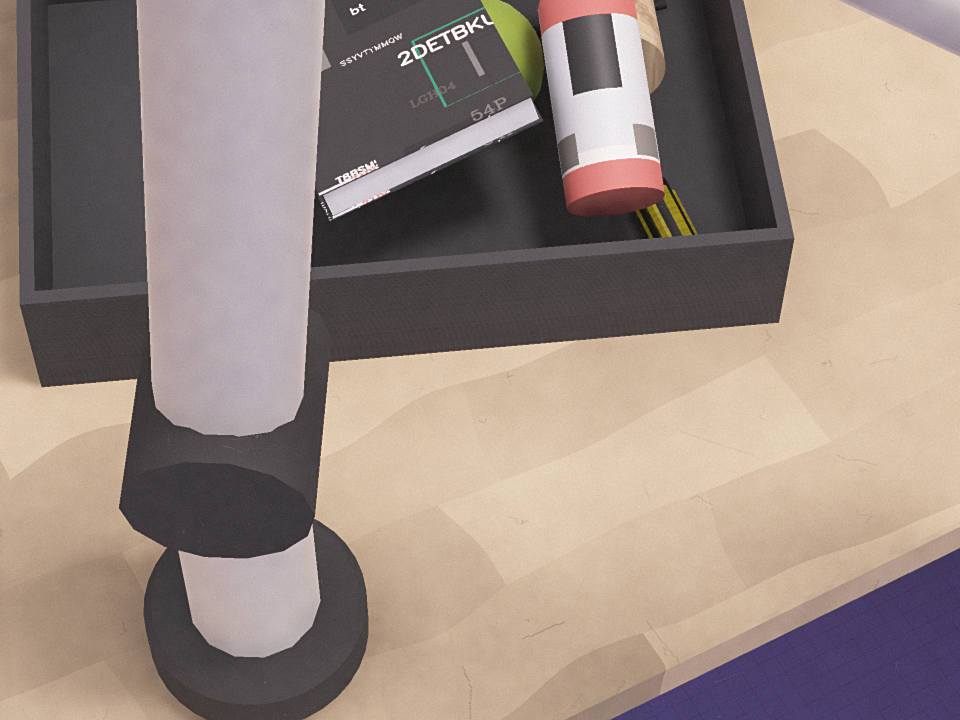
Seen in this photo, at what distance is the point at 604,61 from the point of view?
126.9 cm

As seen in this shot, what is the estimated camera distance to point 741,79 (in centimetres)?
132.1

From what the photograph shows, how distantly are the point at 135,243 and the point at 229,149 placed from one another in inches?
19.61

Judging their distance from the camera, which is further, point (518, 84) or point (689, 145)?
point (689, 145)

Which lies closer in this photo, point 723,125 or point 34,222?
point 34,222

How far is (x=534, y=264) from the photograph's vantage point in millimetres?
1247

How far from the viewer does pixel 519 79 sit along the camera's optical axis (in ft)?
4.11

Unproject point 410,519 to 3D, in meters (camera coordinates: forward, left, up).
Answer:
(1.251, 0.034, -0.079)

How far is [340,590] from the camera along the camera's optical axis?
3.905 ft

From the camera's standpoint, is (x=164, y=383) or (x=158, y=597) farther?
(x=158, y=597)

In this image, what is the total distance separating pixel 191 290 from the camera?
3.031 ft

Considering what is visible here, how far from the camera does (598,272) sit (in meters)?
1.26

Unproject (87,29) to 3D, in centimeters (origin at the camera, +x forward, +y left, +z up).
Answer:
(141.7, 21.9, 18.4)

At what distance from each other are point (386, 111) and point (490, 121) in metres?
0.06

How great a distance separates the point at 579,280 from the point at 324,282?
127mm

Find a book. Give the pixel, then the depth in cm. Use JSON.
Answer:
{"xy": [410, 95], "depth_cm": 126.9}

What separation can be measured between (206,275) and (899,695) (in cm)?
142.1

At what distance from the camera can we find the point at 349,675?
1.19 metres
